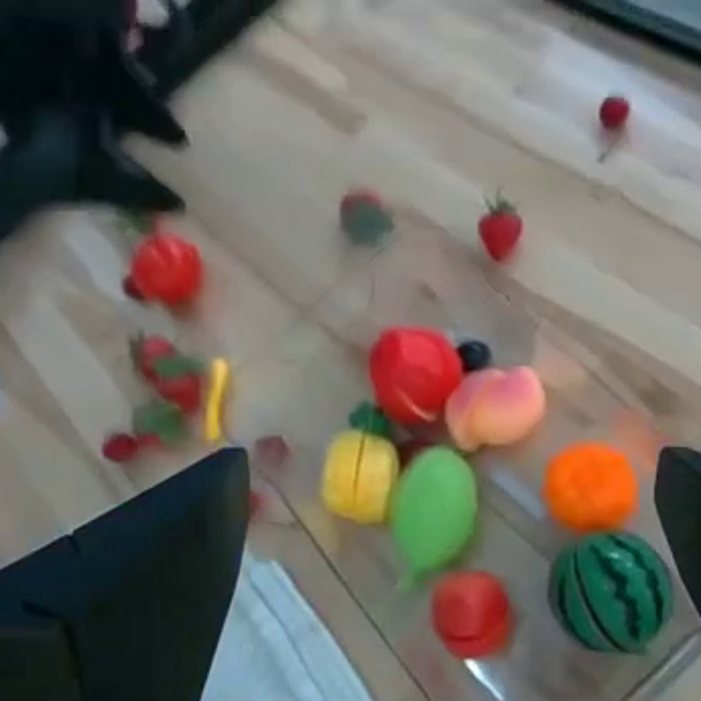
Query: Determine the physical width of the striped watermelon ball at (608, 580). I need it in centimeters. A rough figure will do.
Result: Best guess: 6 centimeters.
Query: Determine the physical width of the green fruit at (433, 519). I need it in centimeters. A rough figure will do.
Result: Best guess: 5 centimeters.
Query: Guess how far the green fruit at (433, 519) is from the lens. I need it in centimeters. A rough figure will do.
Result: 37 centimeters or so.
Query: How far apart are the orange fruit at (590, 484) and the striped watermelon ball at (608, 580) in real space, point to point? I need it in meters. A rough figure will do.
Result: They're about 0.06 meters apart.
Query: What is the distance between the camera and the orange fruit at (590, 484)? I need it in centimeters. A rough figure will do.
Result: 36 centimeters from the camera.
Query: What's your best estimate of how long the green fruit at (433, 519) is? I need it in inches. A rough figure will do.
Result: 3 inches or so.
